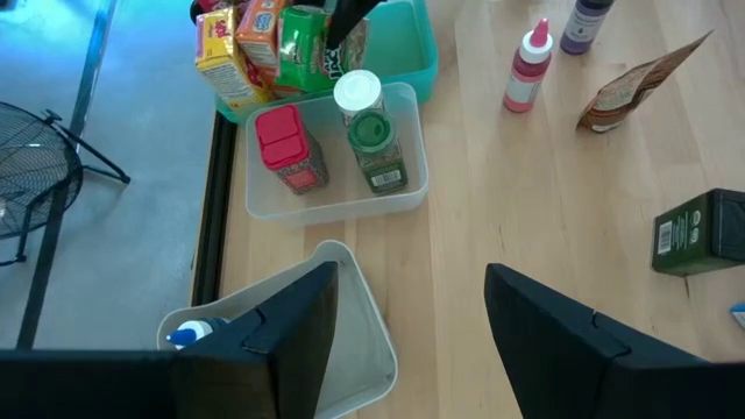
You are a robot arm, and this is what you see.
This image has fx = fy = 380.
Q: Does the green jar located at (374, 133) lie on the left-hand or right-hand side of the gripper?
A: left
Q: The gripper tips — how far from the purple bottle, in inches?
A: ~16.9 in
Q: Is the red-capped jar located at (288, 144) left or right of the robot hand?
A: left
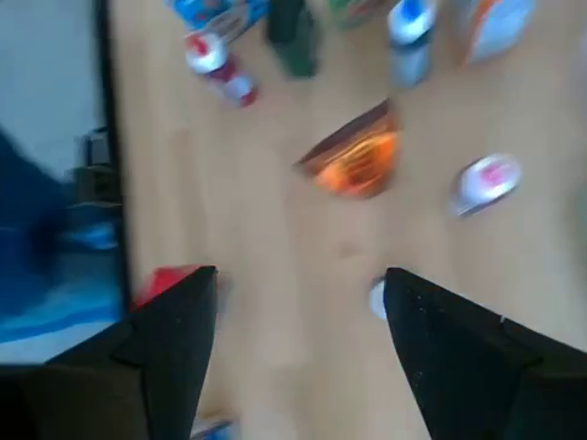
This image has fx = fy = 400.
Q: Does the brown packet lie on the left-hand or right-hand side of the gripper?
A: right
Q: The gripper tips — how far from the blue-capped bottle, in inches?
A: ~11.7 in
